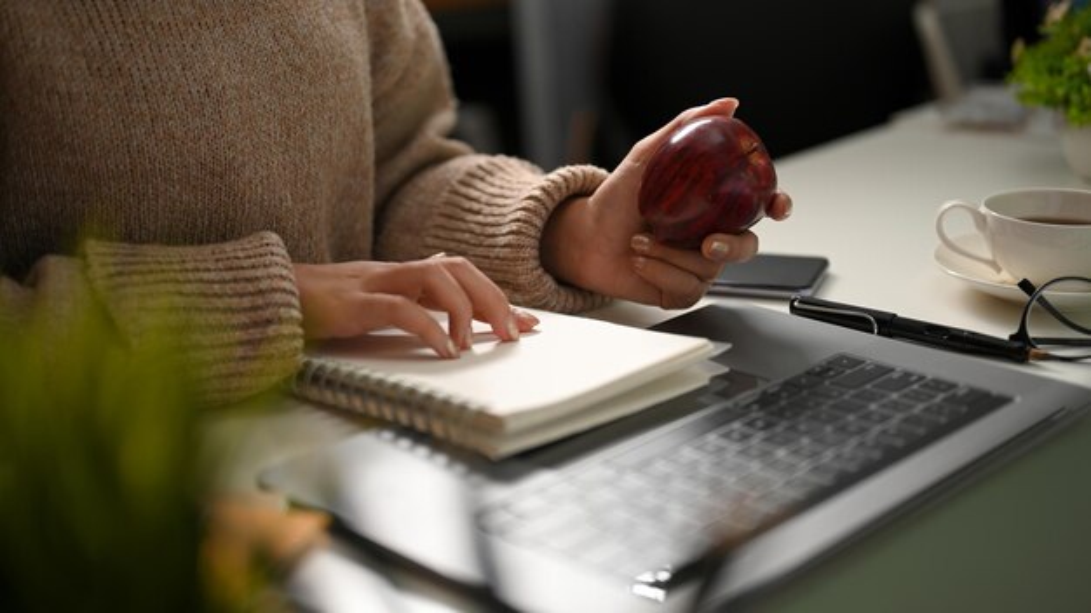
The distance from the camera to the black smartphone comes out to 121 cm.
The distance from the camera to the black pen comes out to 108 cm.
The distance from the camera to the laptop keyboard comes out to 89 cm.
